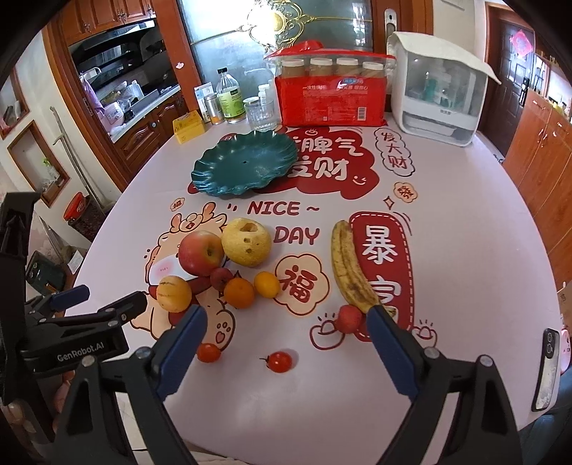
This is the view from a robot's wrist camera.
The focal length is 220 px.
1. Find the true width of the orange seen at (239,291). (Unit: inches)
Looks like 1.6 in.
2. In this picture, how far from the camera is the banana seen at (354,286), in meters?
The camera is 0.247 m from the banana seen at (354,286).
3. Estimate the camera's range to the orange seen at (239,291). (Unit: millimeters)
Looks like 265 mm.
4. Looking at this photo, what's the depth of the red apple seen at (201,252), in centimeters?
Around 28.0 cm.
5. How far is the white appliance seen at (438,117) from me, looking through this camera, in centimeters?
38.2 cm.
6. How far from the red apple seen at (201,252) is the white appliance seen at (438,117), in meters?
0.610 m
